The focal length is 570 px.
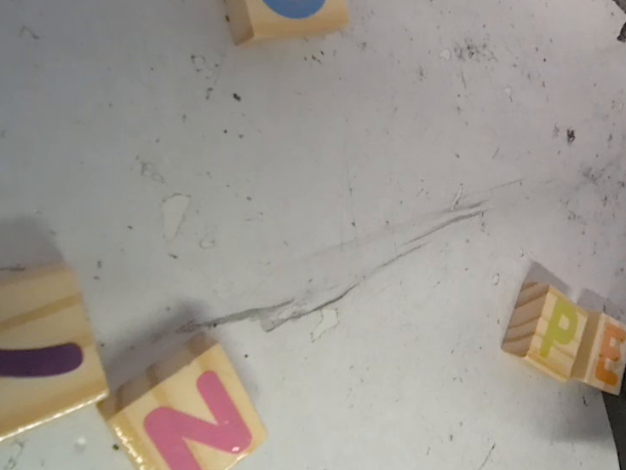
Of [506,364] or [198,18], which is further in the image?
[506,364]

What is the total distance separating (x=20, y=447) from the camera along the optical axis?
15.2 centimetres

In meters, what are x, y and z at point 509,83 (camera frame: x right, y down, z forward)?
(0.079, -0.057, 0.217)

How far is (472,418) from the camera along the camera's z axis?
21.9 cm

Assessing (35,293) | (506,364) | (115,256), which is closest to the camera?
(35,293)

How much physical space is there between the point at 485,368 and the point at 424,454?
39 millimetres

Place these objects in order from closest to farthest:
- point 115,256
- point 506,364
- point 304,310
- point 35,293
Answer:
point 35,293
point 115,256
point 304,310
point 506,364

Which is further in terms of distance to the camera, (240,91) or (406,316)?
(406,316)

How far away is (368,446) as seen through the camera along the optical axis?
0.197m

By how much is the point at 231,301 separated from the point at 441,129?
0.302 feet

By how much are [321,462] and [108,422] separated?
70 mm

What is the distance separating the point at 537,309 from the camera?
0.216 meters

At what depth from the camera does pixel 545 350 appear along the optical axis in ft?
0.708

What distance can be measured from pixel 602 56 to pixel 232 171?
183 millimetres

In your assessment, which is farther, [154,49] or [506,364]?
[506,364]

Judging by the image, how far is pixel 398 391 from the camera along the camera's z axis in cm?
20.1

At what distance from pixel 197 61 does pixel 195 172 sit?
0.028m

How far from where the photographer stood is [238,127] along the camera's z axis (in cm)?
16.9

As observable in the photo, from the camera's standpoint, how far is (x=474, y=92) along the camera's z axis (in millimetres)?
209

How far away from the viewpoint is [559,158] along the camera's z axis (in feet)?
0.768

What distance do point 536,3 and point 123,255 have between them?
0.586ft

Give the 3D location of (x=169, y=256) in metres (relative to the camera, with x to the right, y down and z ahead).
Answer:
(-0.035, 0.005, 0.164)

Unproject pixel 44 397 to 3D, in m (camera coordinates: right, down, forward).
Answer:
(-0.055, 0.032, 0.140)
